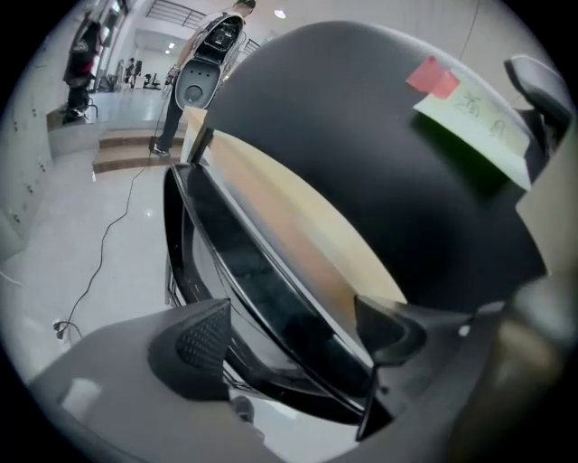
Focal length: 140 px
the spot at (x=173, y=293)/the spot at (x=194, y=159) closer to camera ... The spot at (x=194, y=159).
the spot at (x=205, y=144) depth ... 17.8 cm.
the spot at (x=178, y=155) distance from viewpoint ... 107.0 cm.
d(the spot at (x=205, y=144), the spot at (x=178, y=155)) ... 152.8 cm.
